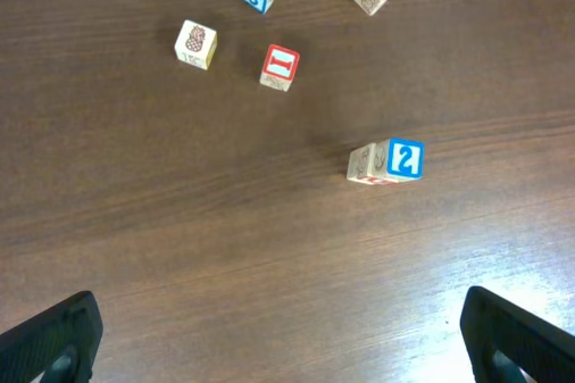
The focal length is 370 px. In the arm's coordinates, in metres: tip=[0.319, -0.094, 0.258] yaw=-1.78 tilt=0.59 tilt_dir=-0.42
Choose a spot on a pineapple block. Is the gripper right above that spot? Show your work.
Pineapple block: at (196, 46)
Where the gripper would land: (243, 247)
Offset right in the image ≈ -0.049 m
Offset up in the image ≈ 0.185 m
Image right, in the arm's axes = (cos(yaw), sin(yaw)) = (cos(-1.78), sin(-1.78)) = (-0.208, -0.978)
Image up, in the arm's axes = (-sin(yaw), cos(yaw)) = (0.978, -0.208)
Move = offset right × image right + offset up × image up = -0.049 × (-0.208, -0.978) + 0.185 × (0.978, -0.208) = (0.191, 0.009) m
Goal = tip + move = (0.319, -0.094) + (0.191, 0.009) = (0.510, -0.085) m
Length of the move = √(0.191² + 0.009²) = 0.191 m
Lined up (within 0.02 m)? 0.191 ≥ 0.02, so no
